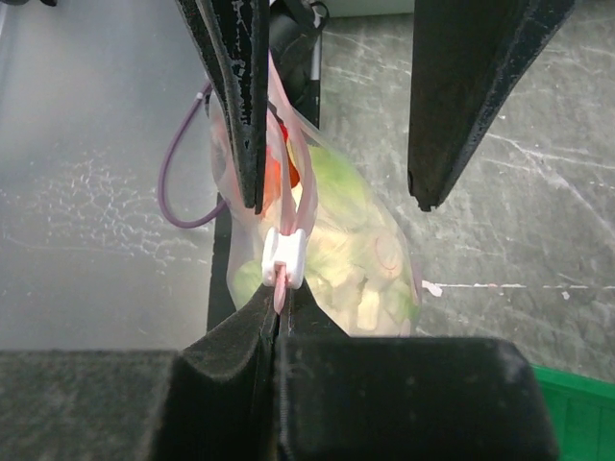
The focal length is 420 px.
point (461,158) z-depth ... 4.4 inches
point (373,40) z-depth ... 20.8 inches
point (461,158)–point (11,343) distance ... 22.9 inches
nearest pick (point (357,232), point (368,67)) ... Point (357,232)
